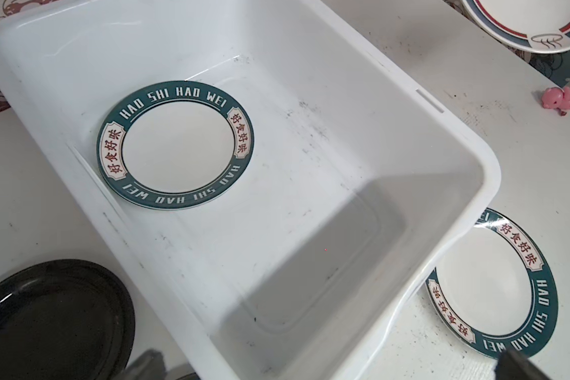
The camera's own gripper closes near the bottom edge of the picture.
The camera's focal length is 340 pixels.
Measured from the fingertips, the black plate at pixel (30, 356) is 36.2 centimeters away.
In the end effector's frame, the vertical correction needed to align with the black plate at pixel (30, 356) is 19.3 centimeters down.
